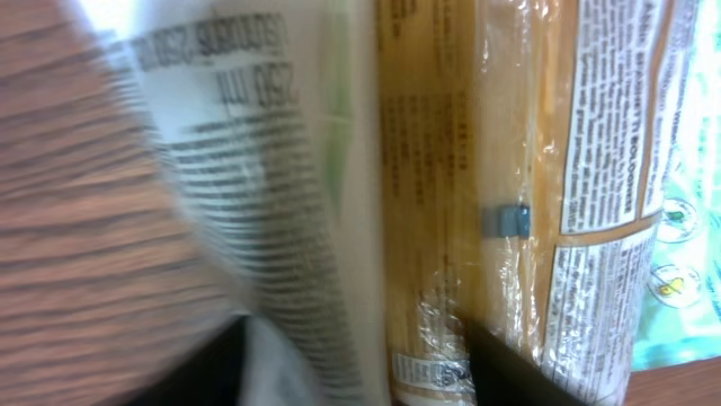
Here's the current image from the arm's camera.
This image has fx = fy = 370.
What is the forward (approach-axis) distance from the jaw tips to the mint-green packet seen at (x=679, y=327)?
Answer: about 0.040 metres
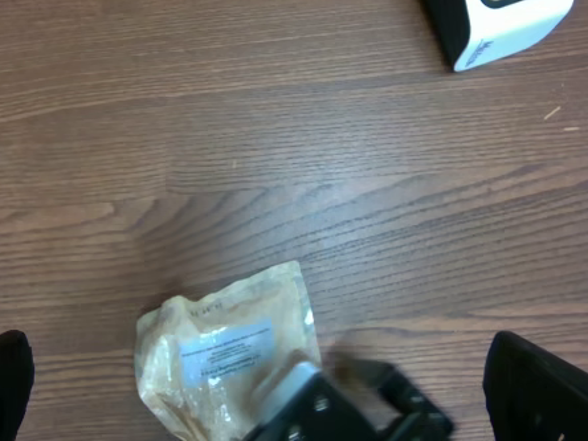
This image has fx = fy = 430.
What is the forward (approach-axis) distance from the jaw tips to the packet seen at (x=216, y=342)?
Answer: about 0.176 metres
